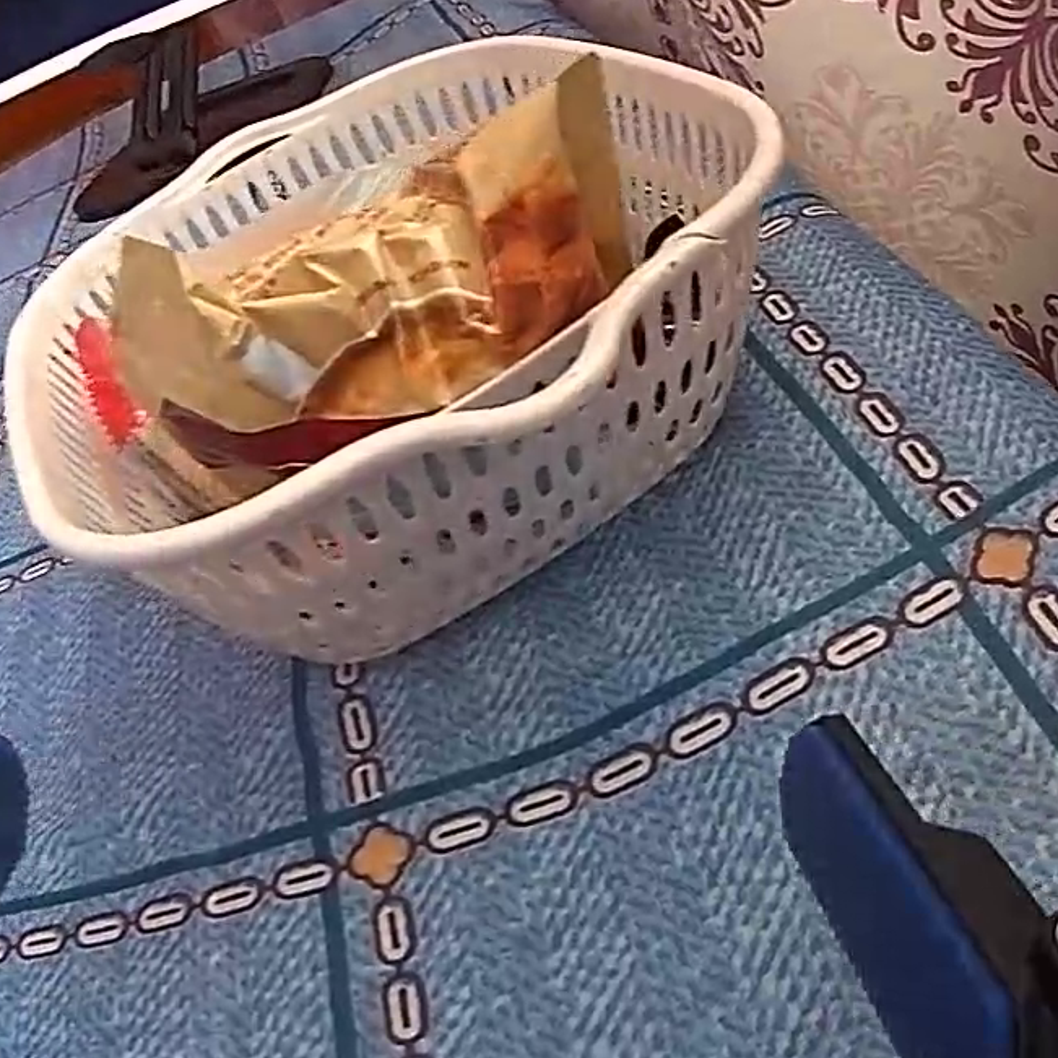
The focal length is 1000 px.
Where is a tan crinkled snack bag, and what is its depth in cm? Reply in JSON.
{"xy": [470, 255], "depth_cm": 15.5}
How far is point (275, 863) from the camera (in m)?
0.182
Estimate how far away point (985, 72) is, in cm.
21.7
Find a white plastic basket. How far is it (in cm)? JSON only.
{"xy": [424, 519], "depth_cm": 16.6}
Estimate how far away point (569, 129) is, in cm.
14.4
